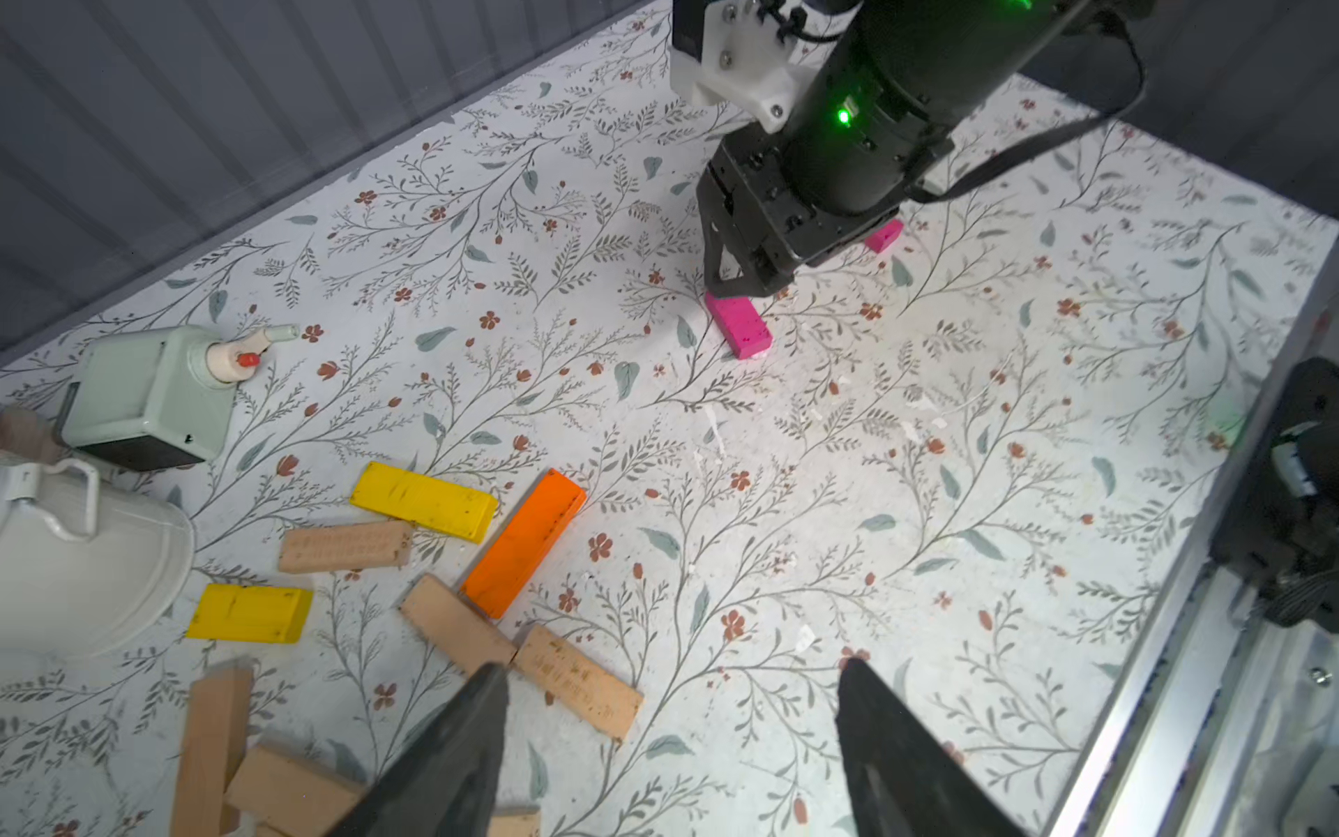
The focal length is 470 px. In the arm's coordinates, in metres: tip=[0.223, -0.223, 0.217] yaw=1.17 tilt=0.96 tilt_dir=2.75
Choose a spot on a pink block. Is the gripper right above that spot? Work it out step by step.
Pink block: pixel (736, 318)
Going straight down, the gripper lands at: (673, 684)
Error right in the picture ≈ 0.050 m
Error up in the picture ≈ 0.232 m
Picture right, in the arm's axes = (cos(yaw), sin(yaw)) = (cos(1.17), sin(1.17)) = (0.390, 0.921)
Picture up, in the arm's axes = (-sin(yaw), cos(yaw)) = (-0.921, 0.390)
Move = error right * picture right + error up * picture up = 0.050 * (0.390, 0.921) + 0.232 * (-0.921, 0.390) = (-0.194, 0.137) m
Target = tip + move = (0.223, -0.223) + (-0.194, 0.137) = (0.029, -0.086) m
Length of the move = sqrt((-0.194)^2 + 0.137^2) = 0.237 m
Lined up (within 0.02 m)? 0.237 >= 0.02, so no
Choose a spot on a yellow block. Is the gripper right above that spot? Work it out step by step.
Yellow block: pixel (415, 498)
Going straight down, the gripper lands at: (673, 684)
Error right in the picture ≈ -0.168 m
Error up in the picture ≈ 0.101 m
Picture right, in the arm's axes = (cos(yaw), sin(yaw)) = (cos(1.17), sin(1.17)) = (0.390, 0.921)
Picture up, in the arm's axes = (-sin(yaw), cos(yaw)) = (-0.921, 0.390)
Move = error right * picture right + error up * picture up = -0.168 * (0.390, 0.921) + 0.101 * (-0.921, 0.390) = (-0.159, -0.115) m
Target = tip + move = (0.223, -0.223) + (-0.159, -0.115) = (0.064, -0.338) m
Length of the move = sqrt((-0.159)^2 + (-0.115)^2) = 0.196 m
Lined up (within 0.02 m)? 0.196 >= 0.02, so no
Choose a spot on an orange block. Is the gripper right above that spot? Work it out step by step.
Orange block: pixel (546, 513)
Going straight down, the gripper lands at: (673, 684)
Error right in the picture ≈ -0.082 m
Error up in the picture ≈ 0.091 m
Picture right, in the arm's axes = (cos(yaw), sin(yaw)) = (cos(1.17), sin(1.17)) = (0.390, 0.921)
Picture up, in the arm's axes = (-sin(yaw), cos(yaw)) = (-0.921, 0.390)
Move = error right * picture right + error up * picture up = -0.082 * (0.390, 0.921) + 0.091 * (-0.921, 0.390) = (-0.116, -0.040) m
Target = tip + move = (0.223, -0.223) + (-0.116, -0.040) = (0.107, -0.263) m
Length of the move = sqrt((-0.116)^2 + (-0.040)^2) = 0.123 m
Lined up (within 0.02 m)? 0.123 >= 0.02, so no
